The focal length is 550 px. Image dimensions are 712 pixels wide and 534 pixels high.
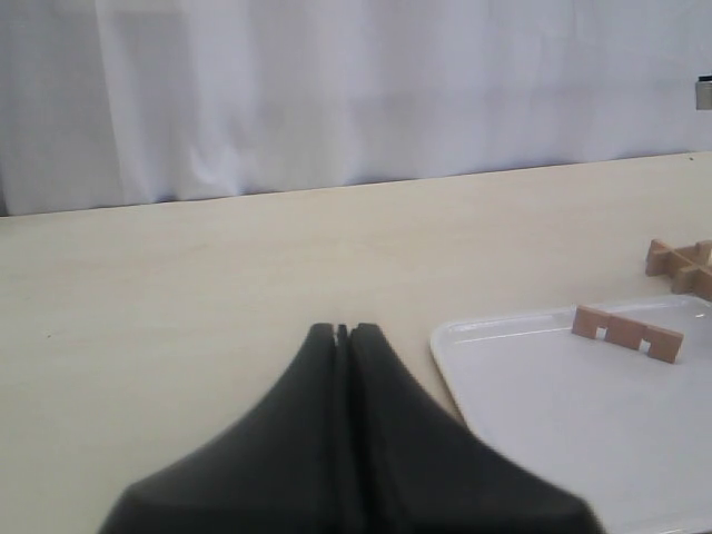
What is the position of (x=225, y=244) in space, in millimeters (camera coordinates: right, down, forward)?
(-138, 2, 586)

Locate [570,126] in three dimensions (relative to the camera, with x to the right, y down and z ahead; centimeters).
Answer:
(28.6, -15.3, 72.8)

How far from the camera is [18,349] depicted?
0.443 meters

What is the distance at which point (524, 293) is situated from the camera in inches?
18.94

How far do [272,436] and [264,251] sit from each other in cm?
50.2

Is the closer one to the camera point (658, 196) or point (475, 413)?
point (475, 413)

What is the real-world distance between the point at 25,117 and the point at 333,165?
34.9 cm

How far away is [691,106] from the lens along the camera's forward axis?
73.7cm

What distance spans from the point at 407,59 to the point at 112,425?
1.599 ft

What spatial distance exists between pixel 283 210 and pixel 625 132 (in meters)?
0.475

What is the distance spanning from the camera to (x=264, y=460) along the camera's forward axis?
0.066 m

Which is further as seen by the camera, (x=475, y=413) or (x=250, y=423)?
(x=475, y=413)

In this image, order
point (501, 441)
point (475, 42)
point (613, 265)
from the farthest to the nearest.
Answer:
point (475, 42), point (613, 265), point (501, 441)

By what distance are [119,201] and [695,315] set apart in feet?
2.033

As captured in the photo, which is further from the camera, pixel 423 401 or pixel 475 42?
pixel 475 42

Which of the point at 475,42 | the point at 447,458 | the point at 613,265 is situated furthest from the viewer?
the point at 475,42

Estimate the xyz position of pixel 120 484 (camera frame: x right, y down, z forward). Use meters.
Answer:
(-0.138, 0.143, 0.328)

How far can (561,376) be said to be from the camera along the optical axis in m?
0.388

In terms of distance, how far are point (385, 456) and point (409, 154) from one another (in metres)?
0.662

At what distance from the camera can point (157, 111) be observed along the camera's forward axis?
24.78 inches

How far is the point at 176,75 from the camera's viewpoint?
61.0cm

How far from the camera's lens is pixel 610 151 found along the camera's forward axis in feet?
2.497

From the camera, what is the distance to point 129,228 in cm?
62.5
